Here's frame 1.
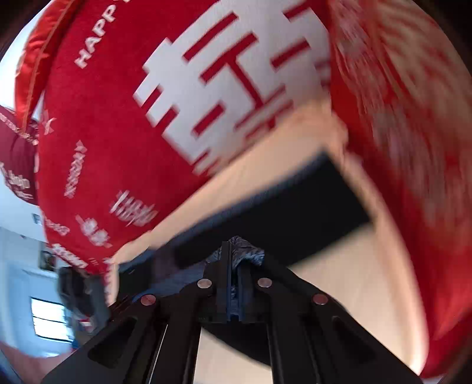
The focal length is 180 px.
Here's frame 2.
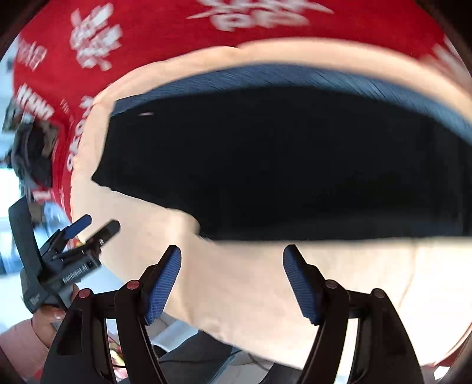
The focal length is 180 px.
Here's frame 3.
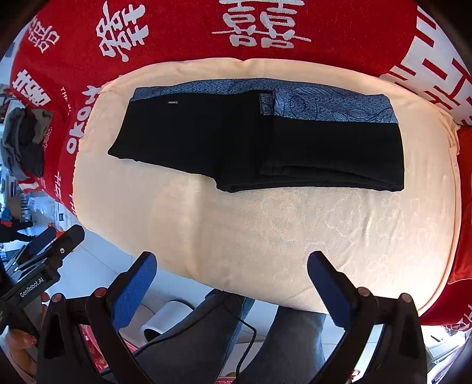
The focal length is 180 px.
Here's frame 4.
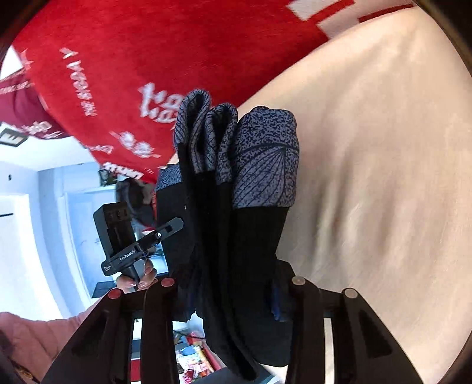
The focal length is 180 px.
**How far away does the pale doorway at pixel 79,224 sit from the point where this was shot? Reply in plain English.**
In this image, the depth of the pale doorway at pixel 79,224 is roughly 2.589 m.

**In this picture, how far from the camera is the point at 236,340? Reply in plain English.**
The distance between the lens and the point at 236,340 is 0.079 m.

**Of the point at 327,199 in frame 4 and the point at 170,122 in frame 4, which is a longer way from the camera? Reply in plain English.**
Given the point at 327,199 in frame 4 and the point at 170,122 in frame 4, the farther one from the lens is the point at 170,122 in frame 4.

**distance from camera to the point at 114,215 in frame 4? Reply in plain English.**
The estimated depth of the point at 114,215 in frame 4 from the camera is 0.267 m.

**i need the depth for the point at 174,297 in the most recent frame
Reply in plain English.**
Judging by eye, the point at 174,297 in the most recent frame is 0.072 m from the camera.

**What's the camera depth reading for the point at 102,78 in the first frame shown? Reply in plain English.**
The estimated depth of the point at 102,78 in the first frame shown from the camera is 0.213 m.

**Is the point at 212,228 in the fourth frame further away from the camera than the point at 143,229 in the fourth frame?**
nope

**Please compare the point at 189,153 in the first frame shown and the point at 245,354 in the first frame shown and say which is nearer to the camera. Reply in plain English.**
The point at 189,153 in the first frame shown and the point at 245,354 in the first frame shown differ in depth, and the closer of them is the point at 245,354 in the first frame shown.

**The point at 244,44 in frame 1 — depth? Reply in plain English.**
The range from the camera to the point at 244,44 in frame 1 is 0.193 m.

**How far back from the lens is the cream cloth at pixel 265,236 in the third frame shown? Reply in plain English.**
Seen from the camera, the cream cloth at pixel 265,236 in the third frame shown lies at a depth of 0.287 m.

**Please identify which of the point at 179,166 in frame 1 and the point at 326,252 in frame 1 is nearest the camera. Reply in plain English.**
Of the two, the point at 179,166 in frame 1 and the point at 326,252 in frame 1, the one nearest the camera is the point at 326,252 in frame 1.

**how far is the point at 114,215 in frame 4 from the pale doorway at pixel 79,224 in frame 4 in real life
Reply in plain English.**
The direct distance between the pale doorway at pixel 79,224 in frame 4 and the point at 114,215 in frame 4 works out to 3.606 m.

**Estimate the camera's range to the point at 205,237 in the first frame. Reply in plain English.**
Along the camera's viewing axis, the point at 205,237 in the first frame is 0.363 m out.

